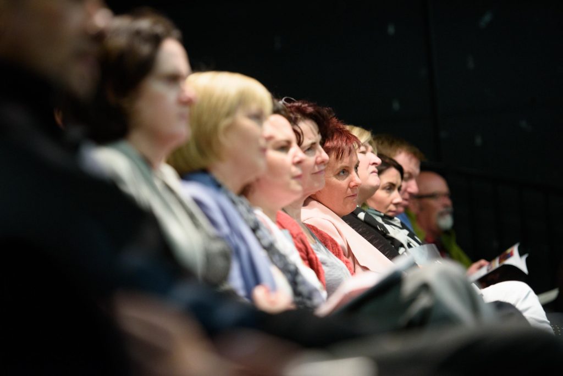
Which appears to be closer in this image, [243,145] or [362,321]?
[362,321]

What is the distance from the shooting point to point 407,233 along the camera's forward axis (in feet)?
20.3

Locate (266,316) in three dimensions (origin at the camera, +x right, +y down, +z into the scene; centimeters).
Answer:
(-2, 20, 242)

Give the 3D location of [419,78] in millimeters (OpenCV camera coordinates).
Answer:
(849, -676, 9379)

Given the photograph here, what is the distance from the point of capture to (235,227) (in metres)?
3.22

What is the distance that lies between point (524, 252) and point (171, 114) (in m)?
3.25

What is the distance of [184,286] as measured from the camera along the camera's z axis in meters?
2.22

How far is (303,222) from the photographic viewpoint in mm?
4901

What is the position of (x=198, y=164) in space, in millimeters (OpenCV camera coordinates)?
(-187, -52, 3414)

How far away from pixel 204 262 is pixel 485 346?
28.9 inches

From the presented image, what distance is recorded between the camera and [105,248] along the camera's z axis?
199 cm

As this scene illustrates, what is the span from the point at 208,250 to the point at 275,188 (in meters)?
1.10

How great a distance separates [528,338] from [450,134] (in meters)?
7.42

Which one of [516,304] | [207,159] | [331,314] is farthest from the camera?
[516,304]

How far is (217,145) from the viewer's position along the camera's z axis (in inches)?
133

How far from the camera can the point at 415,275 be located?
8.85ft

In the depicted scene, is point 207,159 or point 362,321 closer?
point 362,321

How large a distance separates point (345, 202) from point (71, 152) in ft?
10.2

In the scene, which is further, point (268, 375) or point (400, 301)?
point (400, 301)

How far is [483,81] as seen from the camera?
373 inches

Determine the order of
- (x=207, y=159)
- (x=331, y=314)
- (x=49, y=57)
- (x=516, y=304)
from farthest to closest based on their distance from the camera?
(x=516, y=304) → (x=207, y=159) → (x=331, y=314) → (x=49, y=57)

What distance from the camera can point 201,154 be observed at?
3407 mm

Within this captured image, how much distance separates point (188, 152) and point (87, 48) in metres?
0.95
